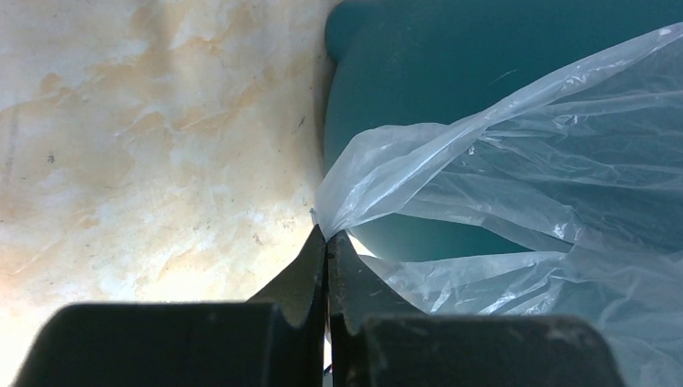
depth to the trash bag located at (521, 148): 14.8 centimeters.
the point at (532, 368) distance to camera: 3.2 centimeters.
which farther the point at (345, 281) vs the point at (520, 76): The point at (520, 76).
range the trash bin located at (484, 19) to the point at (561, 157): 5.9 centimeters.
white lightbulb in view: 0.
